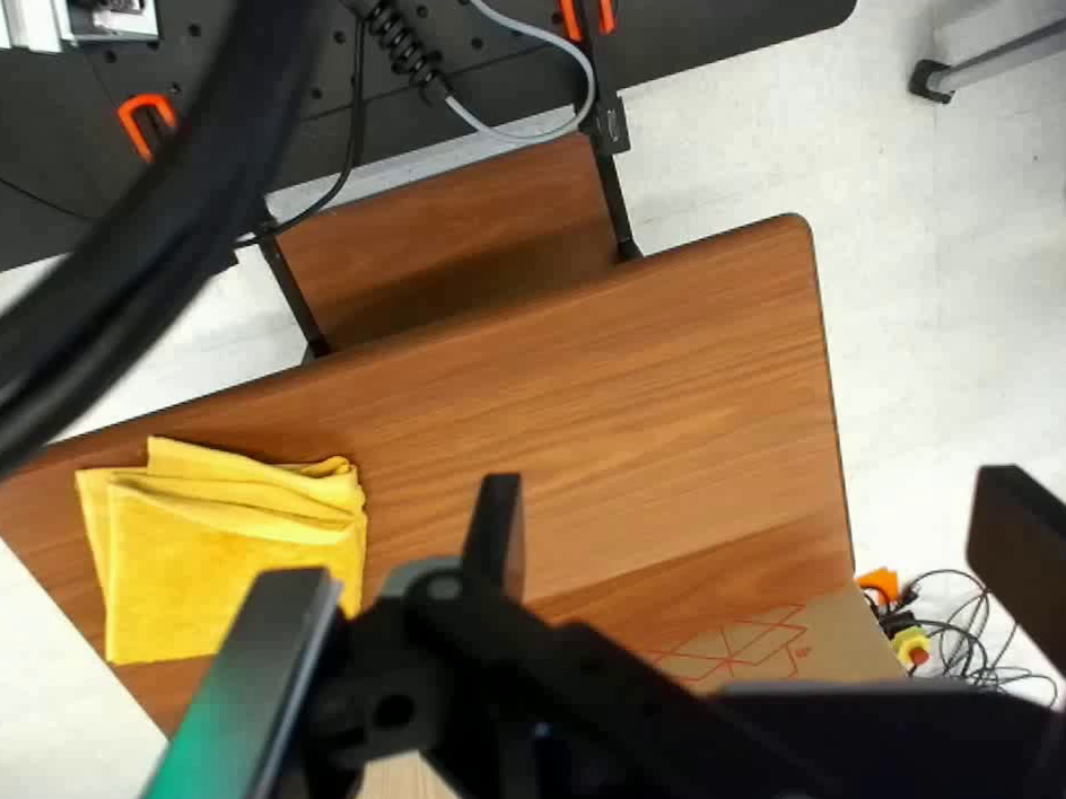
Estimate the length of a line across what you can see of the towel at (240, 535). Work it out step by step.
Real size ~ 18.5 cm
Endpoints: (92, 561), (366, 514)
Apparent size = sqrt((366 - 92)**2 + (561 - 514)**2) = 278 px
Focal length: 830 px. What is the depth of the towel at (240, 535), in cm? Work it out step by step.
Distance = focal length * real size / apparent size = 830 * 18.5 / 278 = 55.2 cm
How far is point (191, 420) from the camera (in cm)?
54.4
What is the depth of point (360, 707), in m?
0.110
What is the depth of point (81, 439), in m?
0.543
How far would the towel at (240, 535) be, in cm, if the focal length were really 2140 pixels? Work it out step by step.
Distance = focal length * real size / apparent size = 2140 * 18.5 / 278 = 142.4 cm
